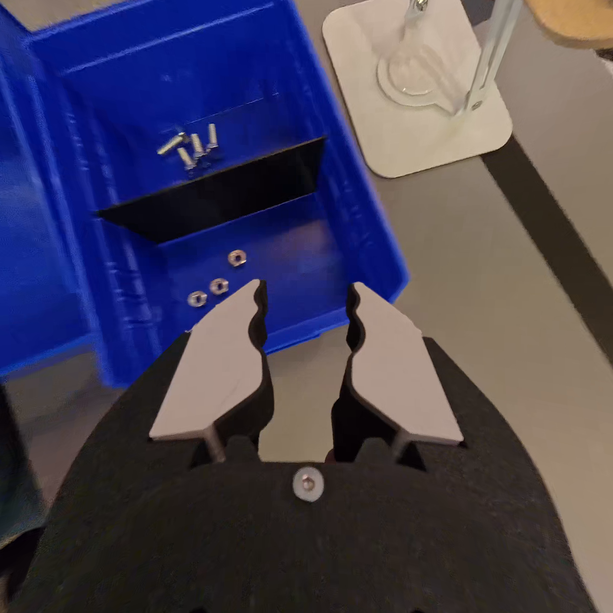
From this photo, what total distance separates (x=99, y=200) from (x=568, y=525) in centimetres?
51.3

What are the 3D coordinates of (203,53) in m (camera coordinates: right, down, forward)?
(-0.098, -0.240, 0.244)

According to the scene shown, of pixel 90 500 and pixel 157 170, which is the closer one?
pixel 90 500

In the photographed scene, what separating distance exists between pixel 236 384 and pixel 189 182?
0.639 ft

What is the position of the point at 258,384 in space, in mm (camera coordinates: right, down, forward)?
(-13, 22, 72)

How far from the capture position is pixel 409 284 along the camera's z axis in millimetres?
274

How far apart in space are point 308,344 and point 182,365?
0.643ft

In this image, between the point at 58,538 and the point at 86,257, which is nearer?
the point at 58,538

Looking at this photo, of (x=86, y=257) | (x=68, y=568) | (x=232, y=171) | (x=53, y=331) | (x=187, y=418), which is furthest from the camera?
(x=53, y=331)

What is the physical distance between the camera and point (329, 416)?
260mm

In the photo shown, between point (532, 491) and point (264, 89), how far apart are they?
38.4cm

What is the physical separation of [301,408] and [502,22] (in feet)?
1.158

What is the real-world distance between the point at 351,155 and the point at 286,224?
11.4 cm

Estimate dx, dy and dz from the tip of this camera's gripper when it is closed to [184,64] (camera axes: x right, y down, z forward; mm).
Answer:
(-119, -222, 105)

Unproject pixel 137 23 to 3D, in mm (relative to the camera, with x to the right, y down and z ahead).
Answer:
(-139, -234, 212)

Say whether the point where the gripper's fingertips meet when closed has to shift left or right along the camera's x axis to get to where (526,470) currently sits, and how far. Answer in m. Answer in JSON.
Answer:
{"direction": "right", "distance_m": 0.046}

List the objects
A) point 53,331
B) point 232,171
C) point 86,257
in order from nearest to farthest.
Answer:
point 86,257, point 232,171, point 53,331

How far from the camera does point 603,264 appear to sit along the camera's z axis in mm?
269

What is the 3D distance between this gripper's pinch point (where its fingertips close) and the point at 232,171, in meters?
0.135

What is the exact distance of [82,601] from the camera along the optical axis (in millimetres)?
36

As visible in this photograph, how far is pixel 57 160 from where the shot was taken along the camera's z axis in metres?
0.191

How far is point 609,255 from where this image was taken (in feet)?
0.887

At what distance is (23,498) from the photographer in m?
0.263

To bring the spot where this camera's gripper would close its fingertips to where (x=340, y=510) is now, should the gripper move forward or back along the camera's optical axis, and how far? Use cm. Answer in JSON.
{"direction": "back", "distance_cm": 9.7}

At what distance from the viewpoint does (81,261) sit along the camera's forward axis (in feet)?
0.588

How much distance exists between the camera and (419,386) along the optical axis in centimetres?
7.3

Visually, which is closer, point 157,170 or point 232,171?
point 232,171
